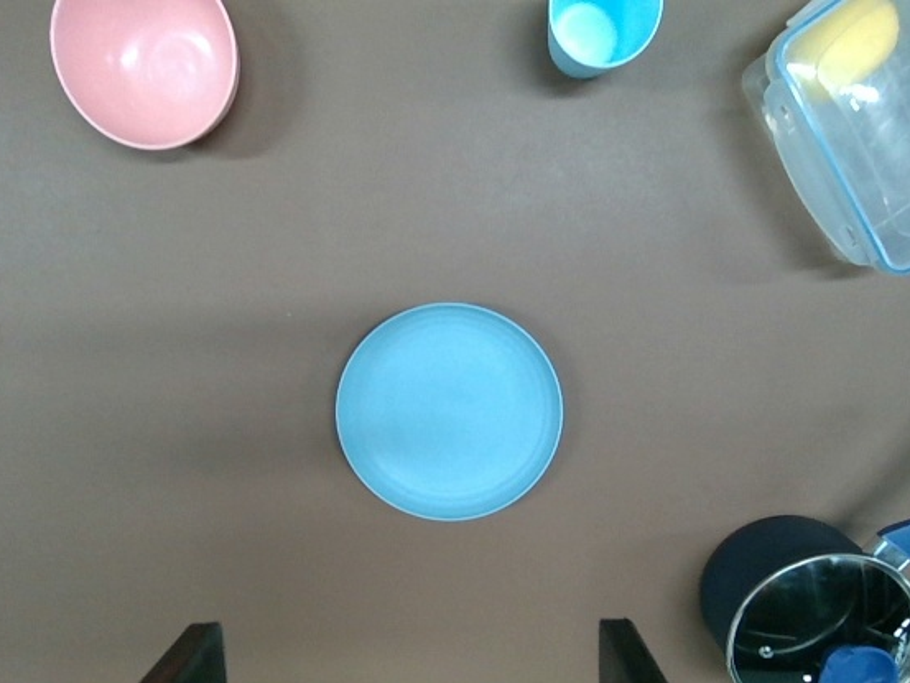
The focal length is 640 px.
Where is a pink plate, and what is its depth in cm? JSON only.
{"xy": [147, 66], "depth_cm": 49.9}
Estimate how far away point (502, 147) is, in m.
0.525
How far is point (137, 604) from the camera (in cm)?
63.4
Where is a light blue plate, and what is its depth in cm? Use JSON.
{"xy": [450, 395], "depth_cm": 57.6}
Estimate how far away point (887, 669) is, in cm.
50.0
